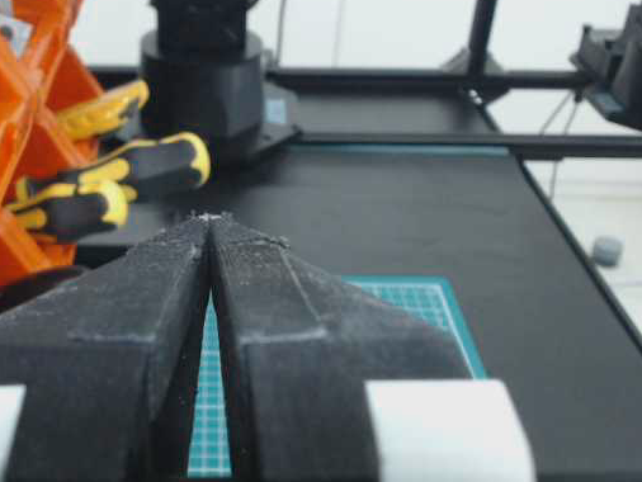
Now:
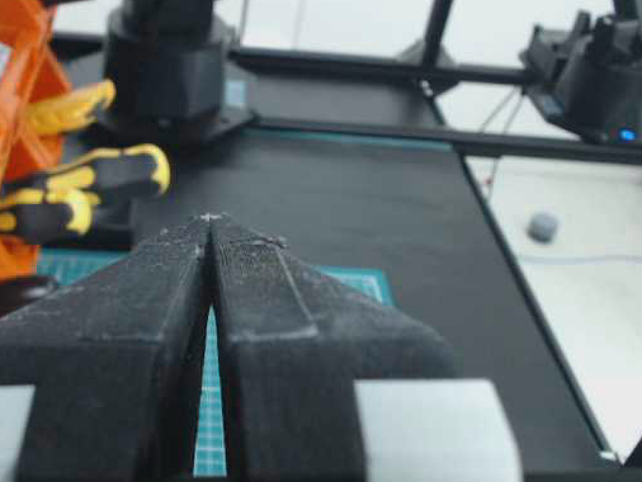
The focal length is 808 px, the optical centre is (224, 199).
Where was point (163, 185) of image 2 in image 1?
[203, 175]
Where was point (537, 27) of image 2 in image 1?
[586, 27]
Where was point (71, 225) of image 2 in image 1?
[106, 217]
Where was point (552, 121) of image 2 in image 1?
[613, 119]
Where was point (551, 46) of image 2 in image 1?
[603, 44]
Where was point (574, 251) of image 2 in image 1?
[641, 275]
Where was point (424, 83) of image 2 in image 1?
[472, 92]
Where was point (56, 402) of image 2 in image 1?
on the gripper
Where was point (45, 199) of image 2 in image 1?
[77, 192]
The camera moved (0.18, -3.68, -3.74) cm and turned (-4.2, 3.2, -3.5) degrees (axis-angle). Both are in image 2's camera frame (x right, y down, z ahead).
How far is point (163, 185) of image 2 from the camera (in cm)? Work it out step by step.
In image 1: (203, 175)
Lens distortion: small
Corrected for the turn = (203, 175) rotated by (4.2, -3.2, 3.5) degrees = (161, 113)
Shift in y = 113 - 185 = -72 px
Pixels from centre = 113 - 199 = -86 px
Depth = (focal length × move down - pixels from centre × move ahead) / shift = (808 × (-3.68) - (-86) × (-3.74)) / (-72) = (-2973.44 - 321.64) / (-72) = -3295.08 / (-72) = 45.8 cm
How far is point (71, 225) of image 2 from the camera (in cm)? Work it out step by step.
In image 1: (106, 217)
Lens distortion: small
Corrected for the turn = (106, 217) rotated by (4.2, -3.2, 3.5) degrees = (60, 149)
Shift in y = 149 - 225 = -76 px
Pixels from centre = 149 - 199 = -50 px
Depth = (focal length × move down - pixels from centre × move ahead) / shift = (808 × (-3.68) - (-50) × (-3.74)) / (-76) = (-2973.44 - 187) / (-76) = -3160.44 / (-76) = 41.6 cm
